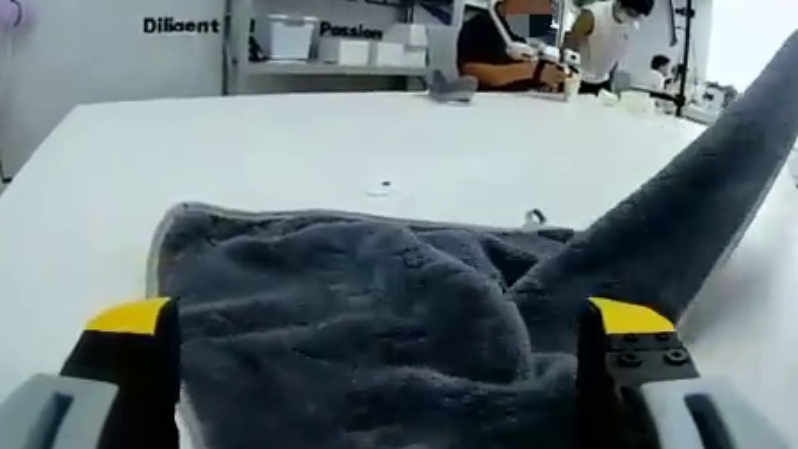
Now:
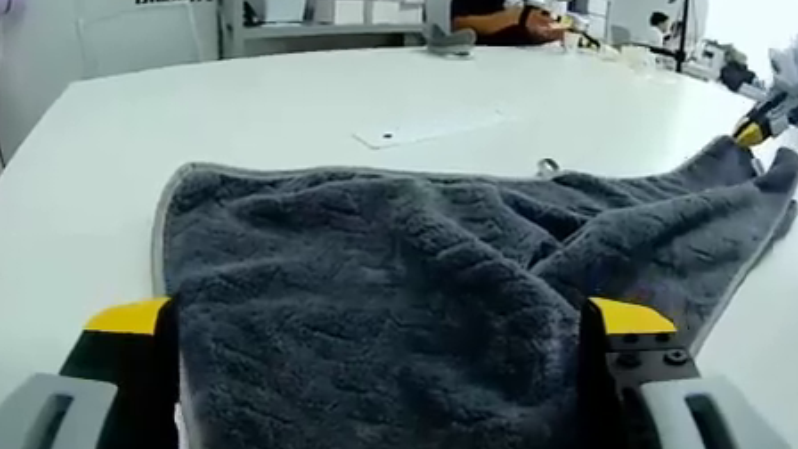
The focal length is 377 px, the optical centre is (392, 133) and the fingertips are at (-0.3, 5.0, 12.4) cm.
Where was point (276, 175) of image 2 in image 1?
[266, 216]
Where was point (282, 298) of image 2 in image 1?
[272, 334]
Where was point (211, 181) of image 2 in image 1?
[202, 221]
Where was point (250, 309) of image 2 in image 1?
[241, 342]
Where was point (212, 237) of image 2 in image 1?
[204, 275]
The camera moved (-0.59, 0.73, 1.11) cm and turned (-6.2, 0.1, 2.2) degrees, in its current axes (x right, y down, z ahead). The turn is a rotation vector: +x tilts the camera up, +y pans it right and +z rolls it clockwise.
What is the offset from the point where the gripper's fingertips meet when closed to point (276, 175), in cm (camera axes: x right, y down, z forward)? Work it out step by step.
Match in image 1: (266, 216)
Lens distortion: small
Without the rotation = (266, 216) rotated by (6.2, -0.1, -2.2) degrees = (270, 179)
Disparity in x = 270 - 276 = -6 px, too small to triangulate
Depth ≈ 29.1 cm
Right of the camera ≈ -9.2 cm
Down from the camera ≈ 3.4 cm
Offset = (right, down, depth) - fingertips = (-9.2, 3.4, 29.1) - (-0.3, 5.0, 12.4) = (-8.9, -1.6, 16.7) cm
Is that point where the fingertips would close? no
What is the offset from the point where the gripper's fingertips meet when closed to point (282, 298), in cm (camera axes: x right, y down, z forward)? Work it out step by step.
Match in image 1: (272, 334)
Lens distortion: too large to triangulate
Depth ≈ 17.8 cm
Right of the camera ≈ -5.8 cm
Down from the camera ≈ 8.7 cm
Offset = (right, down, depth) - fingertips = (-5.8, 8.7, 17.8) - (-0.3, 5.0, 12.4) = (-5.5, 3.7, 5.4) cm
Is that point where the fingertips would close? no
